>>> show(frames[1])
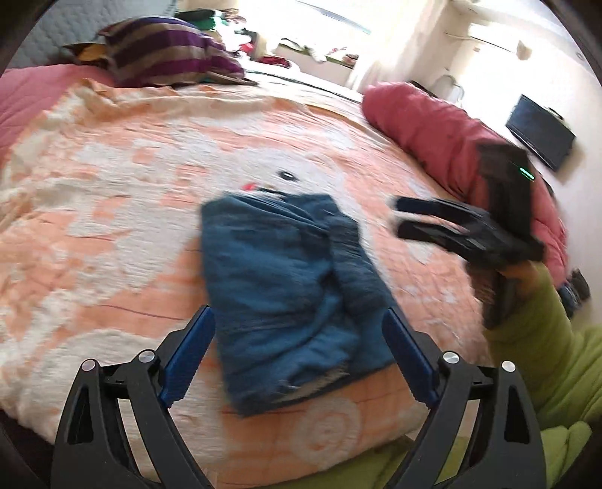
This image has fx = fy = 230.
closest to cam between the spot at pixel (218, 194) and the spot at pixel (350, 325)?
spot at pixel (350, 325)

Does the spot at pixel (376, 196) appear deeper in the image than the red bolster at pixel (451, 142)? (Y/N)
N

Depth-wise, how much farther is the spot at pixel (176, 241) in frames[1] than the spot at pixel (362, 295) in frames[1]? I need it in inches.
1.7

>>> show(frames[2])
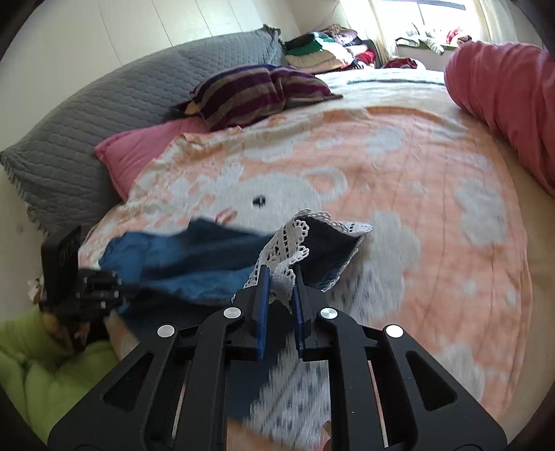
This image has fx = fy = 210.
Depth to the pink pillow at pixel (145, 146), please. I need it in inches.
27.0

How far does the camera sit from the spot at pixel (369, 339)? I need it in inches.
2.6

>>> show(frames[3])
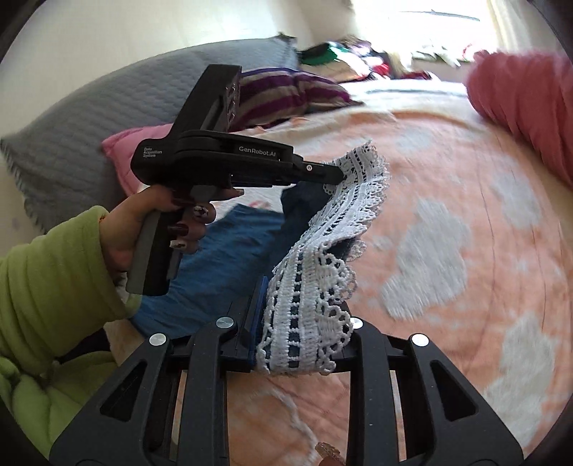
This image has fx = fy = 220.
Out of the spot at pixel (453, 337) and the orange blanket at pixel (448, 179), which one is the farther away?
orange blanket at pixel (448, 179)

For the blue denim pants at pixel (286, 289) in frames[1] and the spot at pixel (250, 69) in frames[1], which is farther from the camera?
spot at pixel (250, 69) in frames[1]

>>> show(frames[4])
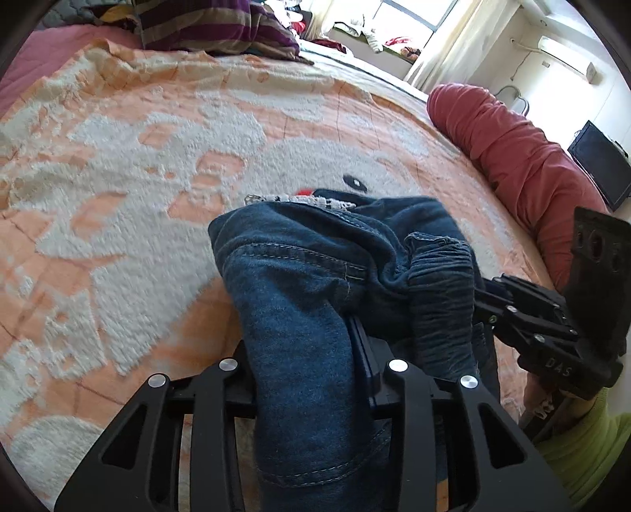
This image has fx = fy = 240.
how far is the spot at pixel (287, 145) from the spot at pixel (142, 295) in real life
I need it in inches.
9.2

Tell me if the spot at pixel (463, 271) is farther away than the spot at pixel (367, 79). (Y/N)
N

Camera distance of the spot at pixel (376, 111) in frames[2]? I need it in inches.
20.3

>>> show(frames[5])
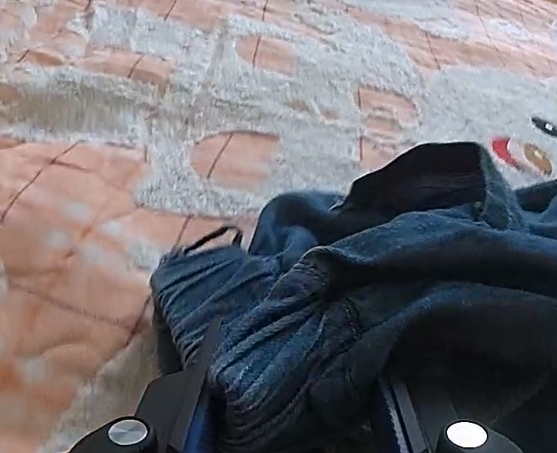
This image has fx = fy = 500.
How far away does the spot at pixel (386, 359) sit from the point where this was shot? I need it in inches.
3.8

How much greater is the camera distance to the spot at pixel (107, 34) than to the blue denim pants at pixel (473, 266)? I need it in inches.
9.2

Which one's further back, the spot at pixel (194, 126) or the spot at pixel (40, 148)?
spot at pixel (194, 126)

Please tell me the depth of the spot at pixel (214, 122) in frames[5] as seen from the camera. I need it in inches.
11.8

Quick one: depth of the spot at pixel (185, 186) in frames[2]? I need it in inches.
22.7

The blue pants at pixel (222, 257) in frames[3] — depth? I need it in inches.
10.6

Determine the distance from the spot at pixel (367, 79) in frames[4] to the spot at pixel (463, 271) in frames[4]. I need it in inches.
40.6

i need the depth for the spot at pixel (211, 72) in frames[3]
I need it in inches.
5.7

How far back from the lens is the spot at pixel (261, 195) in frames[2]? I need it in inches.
16.0

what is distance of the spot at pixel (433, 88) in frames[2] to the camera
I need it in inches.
24.5

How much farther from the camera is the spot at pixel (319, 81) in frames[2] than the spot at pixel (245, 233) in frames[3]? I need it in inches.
18.9

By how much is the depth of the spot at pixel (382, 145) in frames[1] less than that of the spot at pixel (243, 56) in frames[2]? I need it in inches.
19.2

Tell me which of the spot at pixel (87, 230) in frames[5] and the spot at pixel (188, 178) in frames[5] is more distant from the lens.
spot at pixel (188, 178) in frames[5]

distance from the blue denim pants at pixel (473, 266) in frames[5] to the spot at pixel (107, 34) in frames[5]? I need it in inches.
13.0

